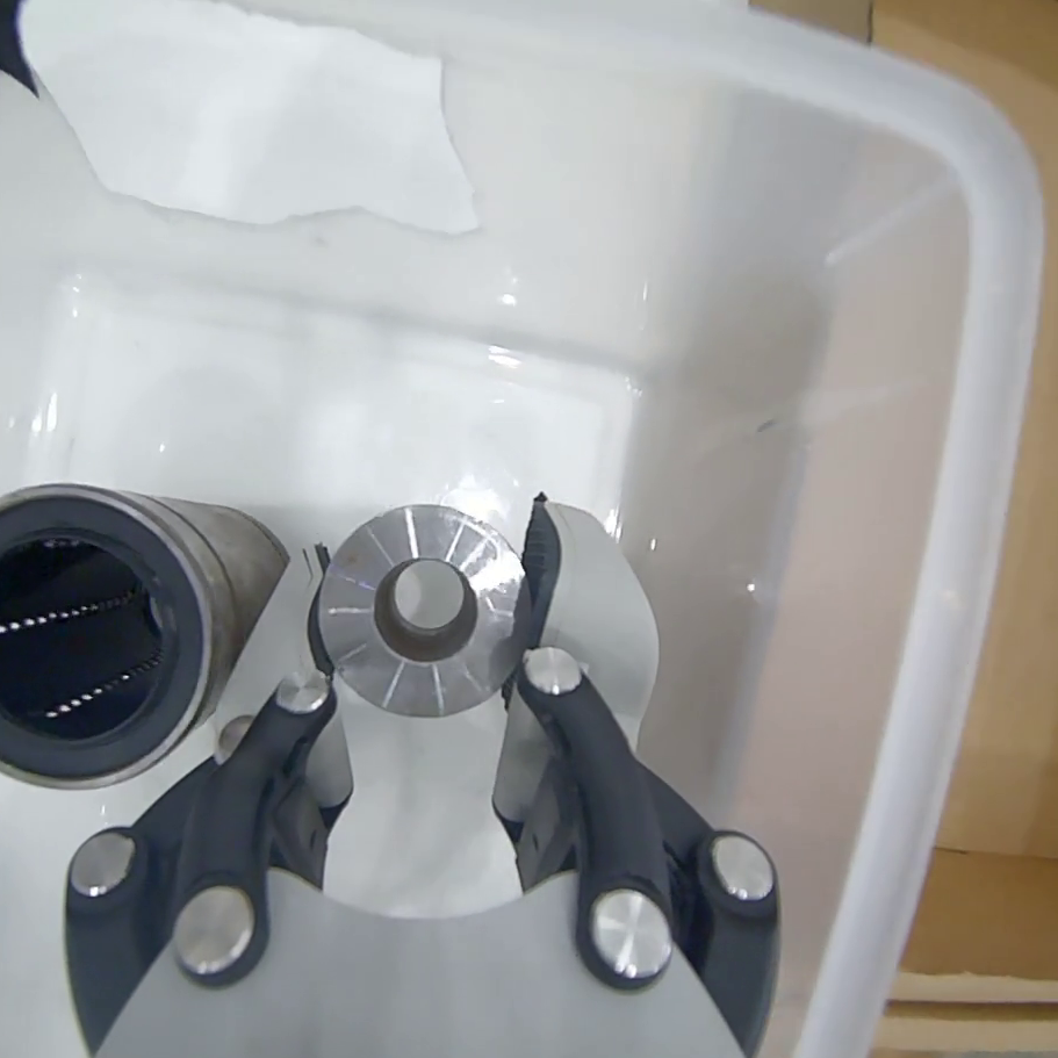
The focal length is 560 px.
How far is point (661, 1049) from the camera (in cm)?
4.9
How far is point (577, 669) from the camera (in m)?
0.089
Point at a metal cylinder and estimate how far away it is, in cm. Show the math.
Location: (20, 649)
Edges: (4, 770), (144, 496)
Size in the image = √((144 - 4)² + (770 - 496)²) = 308 px
Real size ≈ 5.1 cm
Distance = focal length · real size / size in the image = 560 · 5.1 / 308 = 9.3 cm
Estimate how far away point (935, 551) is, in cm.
7.0
